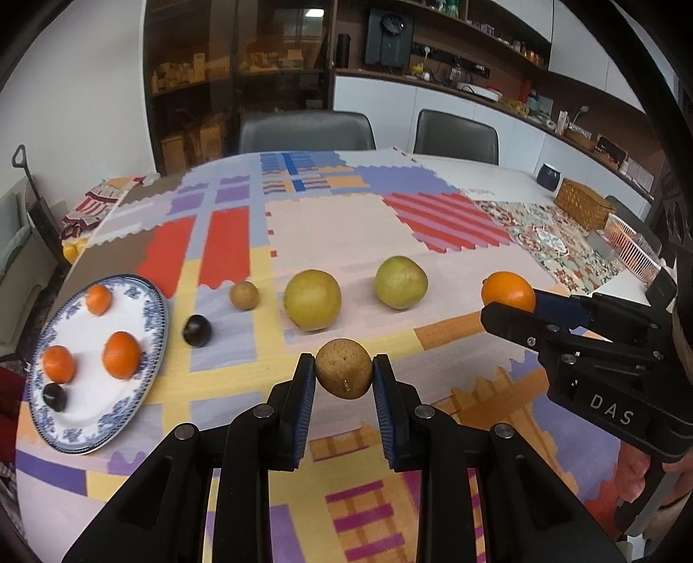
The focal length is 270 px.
The small brown fruit near x=344, y=367 width? Roughly is fine.
1 inch.
Of the dark jar near x=549, y=176 and the dark fruit near x=197, y=330, which sits deeper in the scene?
The dark jar.
Of the small brown fruit near x=344, y=367 and the blue-and-white plate near x=149, y=303, which has the smaller depth?
The small brown fruit.
From the blue-and-white plate near x=149, y=303, how far is the small brown fruit near x=344, y=367? Roughly is fine.
9 inches.
